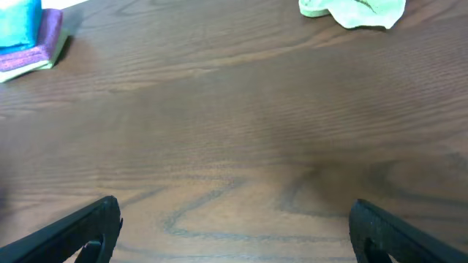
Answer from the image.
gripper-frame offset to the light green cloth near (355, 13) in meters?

right by 0.167 m, up by 0.083 m, forward by 0.290 m

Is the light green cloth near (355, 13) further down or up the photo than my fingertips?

up

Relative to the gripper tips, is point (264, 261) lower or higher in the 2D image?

lower

